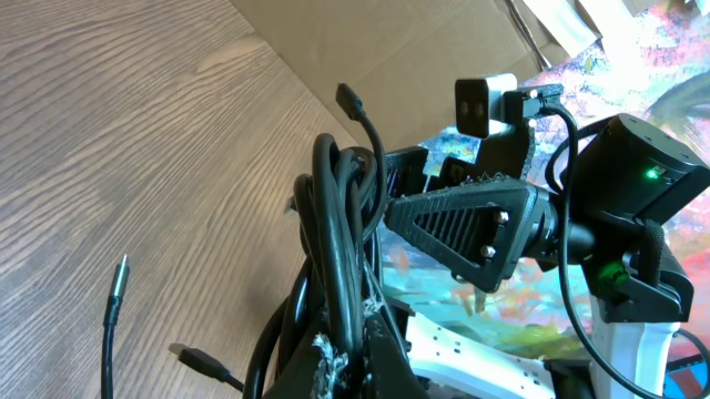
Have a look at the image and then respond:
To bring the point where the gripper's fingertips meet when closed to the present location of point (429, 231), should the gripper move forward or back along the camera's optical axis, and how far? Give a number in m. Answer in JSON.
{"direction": "forward", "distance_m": 0.107}

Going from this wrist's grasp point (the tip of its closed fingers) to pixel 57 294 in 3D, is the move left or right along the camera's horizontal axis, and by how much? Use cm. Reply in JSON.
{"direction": "left", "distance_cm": 27.9}

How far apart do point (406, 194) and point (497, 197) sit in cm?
11.1

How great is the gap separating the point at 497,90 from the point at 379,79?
605mm

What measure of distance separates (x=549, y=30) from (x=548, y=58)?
0.053 m

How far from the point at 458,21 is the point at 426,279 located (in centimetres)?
82.1

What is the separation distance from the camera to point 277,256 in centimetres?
56.1

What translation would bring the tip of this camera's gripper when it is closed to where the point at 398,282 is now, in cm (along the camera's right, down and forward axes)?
(15.1, 25.5, 117.5)

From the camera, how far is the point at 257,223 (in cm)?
55.7

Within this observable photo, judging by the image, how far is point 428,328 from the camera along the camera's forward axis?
0.436 m

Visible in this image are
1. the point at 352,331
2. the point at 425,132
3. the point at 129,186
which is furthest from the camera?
the point at 425,132

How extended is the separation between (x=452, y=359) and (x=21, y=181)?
19.26 inches

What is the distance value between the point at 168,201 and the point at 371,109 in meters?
0.529

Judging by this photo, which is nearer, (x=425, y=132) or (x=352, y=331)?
(x=352, y=331)

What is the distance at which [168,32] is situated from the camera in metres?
0.584

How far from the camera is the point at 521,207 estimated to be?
7.76 inches

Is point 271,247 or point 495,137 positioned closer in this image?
point 495,137

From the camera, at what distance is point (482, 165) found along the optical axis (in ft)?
0.903

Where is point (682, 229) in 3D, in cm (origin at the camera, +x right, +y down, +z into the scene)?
(82.9, 7.6, 90.6)

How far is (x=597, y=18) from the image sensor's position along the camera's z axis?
654 mm

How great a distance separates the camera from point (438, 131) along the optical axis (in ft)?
2.814

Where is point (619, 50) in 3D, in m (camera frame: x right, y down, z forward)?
(0.509, -0.290, 0.690)

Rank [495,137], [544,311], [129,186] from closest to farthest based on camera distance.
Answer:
[495,137] < [129,186] < [544,311]

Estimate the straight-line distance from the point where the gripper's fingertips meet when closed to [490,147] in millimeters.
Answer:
214

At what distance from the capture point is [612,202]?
251 mm

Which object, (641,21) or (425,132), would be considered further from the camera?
(425,132)

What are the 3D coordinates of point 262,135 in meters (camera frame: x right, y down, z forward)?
(-0.170, -0.117, 0.654)
